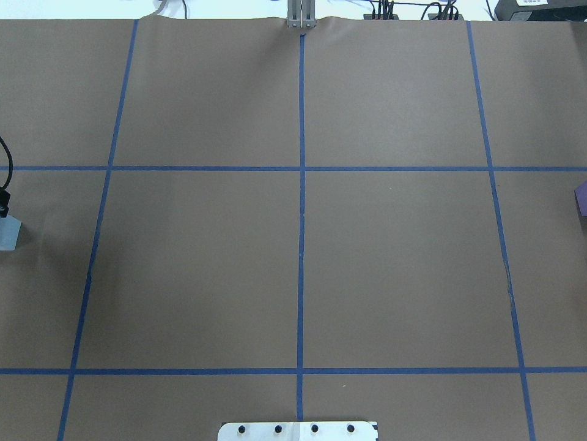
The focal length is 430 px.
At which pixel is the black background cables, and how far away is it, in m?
(386, 7), 1.131 m
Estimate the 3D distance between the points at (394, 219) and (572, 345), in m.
0.40
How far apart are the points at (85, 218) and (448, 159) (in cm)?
75.6
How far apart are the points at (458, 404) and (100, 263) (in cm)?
70.6
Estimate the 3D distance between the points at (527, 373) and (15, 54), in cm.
127.7
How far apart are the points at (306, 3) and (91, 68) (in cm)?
51.5
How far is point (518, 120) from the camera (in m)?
0.94
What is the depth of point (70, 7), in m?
1.19
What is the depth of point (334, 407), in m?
0.74
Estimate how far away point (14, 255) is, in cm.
82.4
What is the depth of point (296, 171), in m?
0.90
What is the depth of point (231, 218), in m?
0.86
